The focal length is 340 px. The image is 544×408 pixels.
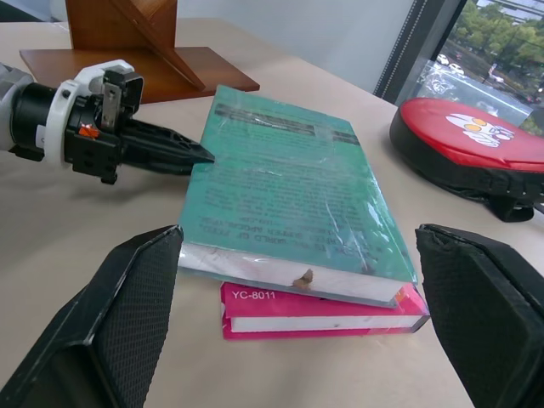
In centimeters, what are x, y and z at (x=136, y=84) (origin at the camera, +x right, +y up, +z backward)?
(-9.6, 8.9, -24.6)

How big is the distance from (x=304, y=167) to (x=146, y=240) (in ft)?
0.745

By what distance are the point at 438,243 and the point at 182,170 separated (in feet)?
0.723

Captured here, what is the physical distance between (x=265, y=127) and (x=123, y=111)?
0.459ft

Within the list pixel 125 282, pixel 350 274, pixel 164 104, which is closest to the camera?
pixel 125 282

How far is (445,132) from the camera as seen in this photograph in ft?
1.513

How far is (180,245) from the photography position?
0.330ft

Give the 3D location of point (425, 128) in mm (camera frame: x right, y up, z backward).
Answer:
(219, 104, -456)

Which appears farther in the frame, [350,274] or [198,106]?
[198,106]

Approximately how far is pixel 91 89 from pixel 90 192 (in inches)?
3.35

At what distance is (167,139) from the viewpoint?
10.24 inches

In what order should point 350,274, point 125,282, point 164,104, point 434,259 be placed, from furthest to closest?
point 164,104
point 350,274
point 434,259
point 125,282

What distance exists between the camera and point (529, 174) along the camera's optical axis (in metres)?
0.424

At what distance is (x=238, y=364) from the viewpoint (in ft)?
0.660

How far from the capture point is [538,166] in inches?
16.85

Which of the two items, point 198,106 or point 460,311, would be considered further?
point 198,106

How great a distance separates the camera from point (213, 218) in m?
0.223

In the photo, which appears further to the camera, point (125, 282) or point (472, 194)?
point (472, 194)

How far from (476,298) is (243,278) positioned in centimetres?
15.8

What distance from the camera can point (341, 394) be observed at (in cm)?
20.1

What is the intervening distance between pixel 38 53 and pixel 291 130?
14.32 inches

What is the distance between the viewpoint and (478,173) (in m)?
0.424

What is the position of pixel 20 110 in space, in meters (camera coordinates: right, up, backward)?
(-0.167, 0.064, -0.225)
